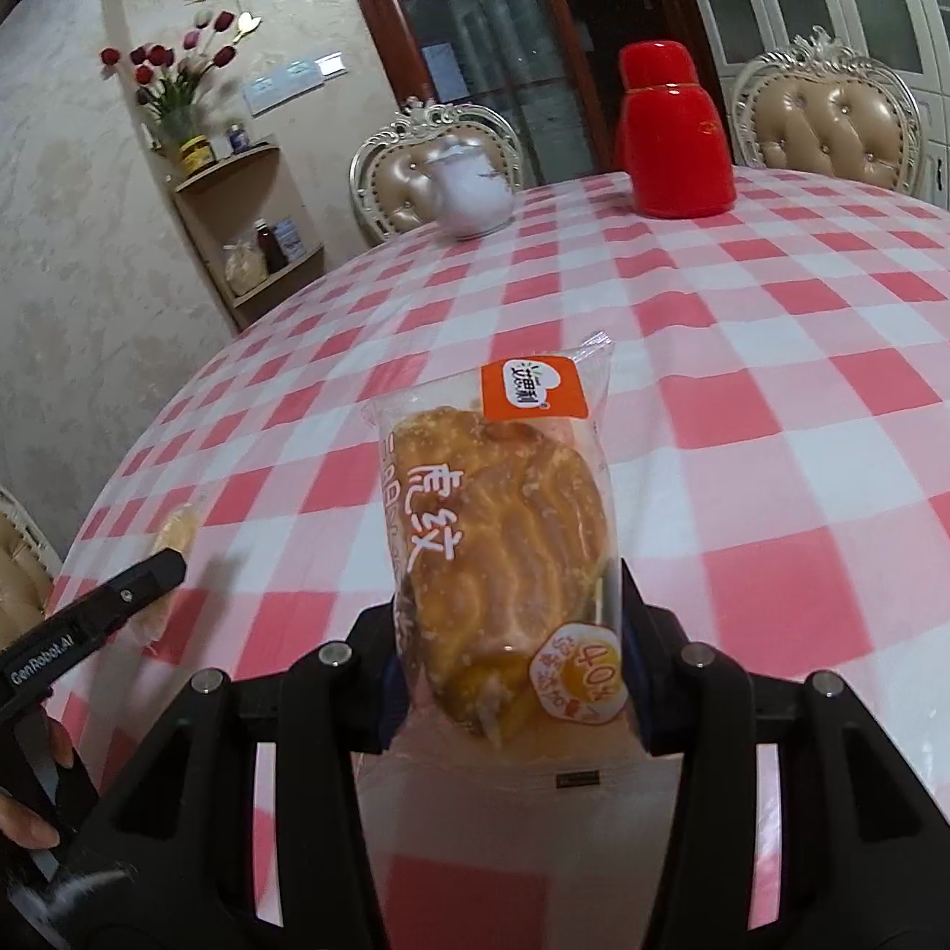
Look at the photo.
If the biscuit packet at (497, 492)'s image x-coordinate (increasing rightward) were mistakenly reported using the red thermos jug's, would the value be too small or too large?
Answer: Too large.
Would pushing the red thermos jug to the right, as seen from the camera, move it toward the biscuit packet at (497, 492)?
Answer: No.
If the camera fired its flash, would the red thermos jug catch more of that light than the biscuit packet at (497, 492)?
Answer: No.
